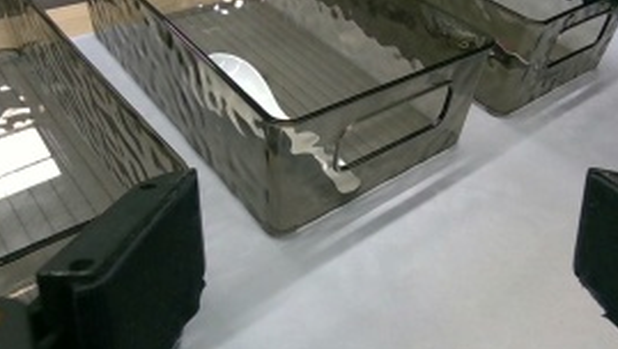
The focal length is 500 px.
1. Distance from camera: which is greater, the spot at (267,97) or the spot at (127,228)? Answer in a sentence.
In this photo, of the spot at (267,97) and the spot at (127,228), the more distant one is the spot at (267,97).
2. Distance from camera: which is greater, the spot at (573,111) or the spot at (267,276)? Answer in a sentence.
In this photo, of the spot at (573,111) and the spot at (267,276), the more distant one is the spot at (573,111).
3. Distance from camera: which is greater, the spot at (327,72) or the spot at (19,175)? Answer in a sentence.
In this photo, of the spot at (327,72) and the spot at (19,175), the more distant one is the spot at (327,72).
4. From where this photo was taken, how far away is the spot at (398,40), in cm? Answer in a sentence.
The spot at (398,40) lies at roughly 34.0cm from the camera.
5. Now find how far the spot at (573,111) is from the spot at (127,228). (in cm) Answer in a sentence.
As the crow flies, the spot at (127,228) to the spot at (573,111) is 37.3cm.
